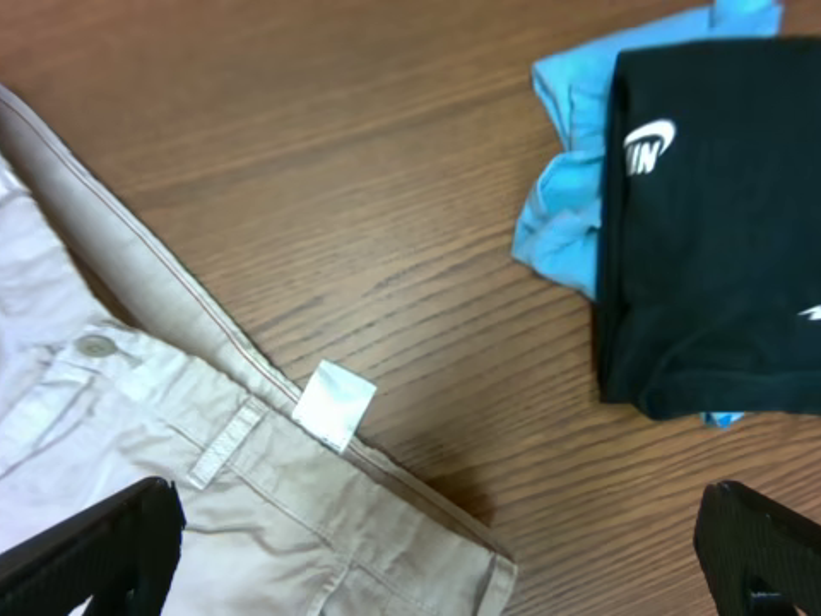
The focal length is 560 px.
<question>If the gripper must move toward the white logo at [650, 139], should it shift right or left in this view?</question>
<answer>right</answer>
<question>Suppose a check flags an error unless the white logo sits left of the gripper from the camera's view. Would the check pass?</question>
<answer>no</answer>
